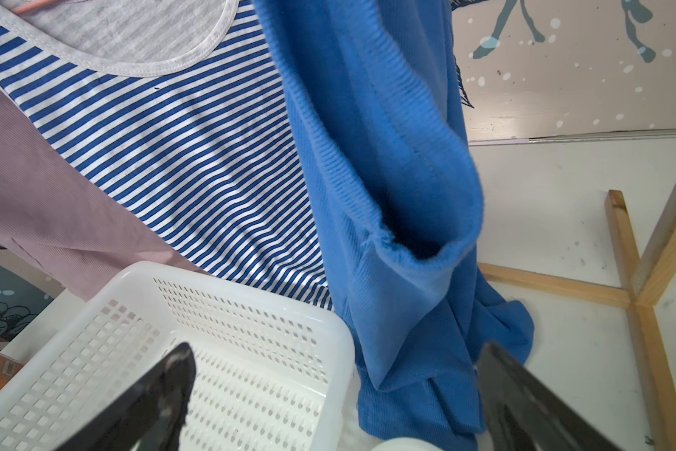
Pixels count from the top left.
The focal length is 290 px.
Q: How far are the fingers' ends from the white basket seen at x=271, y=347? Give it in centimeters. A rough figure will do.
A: 25 centimeters
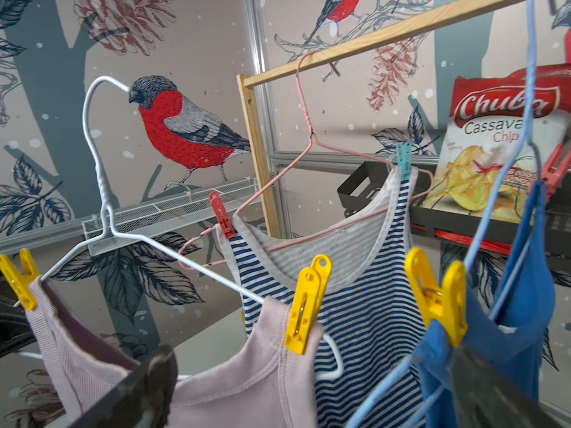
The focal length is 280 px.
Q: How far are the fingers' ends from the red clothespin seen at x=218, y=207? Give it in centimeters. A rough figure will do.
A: 27 centimeters
